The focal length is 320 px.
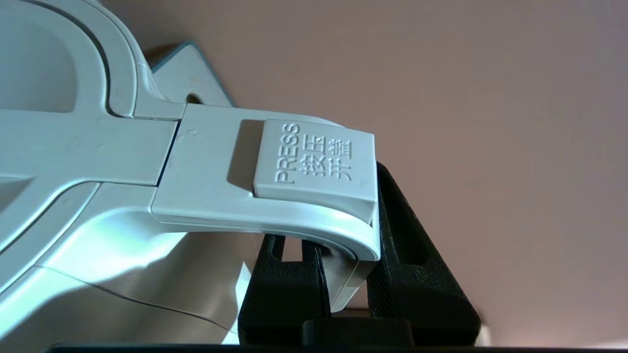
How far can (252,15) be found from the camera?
0.977 ft

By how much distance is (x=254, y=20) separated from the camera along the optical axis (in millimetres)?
302

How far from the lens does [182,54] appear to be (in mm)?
297

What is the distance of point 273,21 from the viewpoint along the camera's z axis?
0.30 metres

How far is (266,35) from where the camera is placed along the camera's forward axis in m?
0.31

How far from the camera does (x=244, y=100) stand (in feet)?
1.21

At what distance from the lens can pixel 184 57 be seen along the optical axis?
0.30 metres

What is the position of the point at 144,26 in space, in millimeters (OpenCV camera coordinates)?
(-174, -155, 321)

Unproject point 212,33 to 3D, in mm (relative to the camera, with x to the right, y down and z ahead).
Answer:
(-103, -145, 317)

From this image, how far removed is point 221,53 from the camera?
331 millimetres

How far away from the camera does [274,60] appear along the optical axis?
0.33 meters

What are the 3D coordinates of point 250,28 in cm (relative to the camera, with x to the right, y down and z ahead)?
(-6.3, -14.5, 30.7)
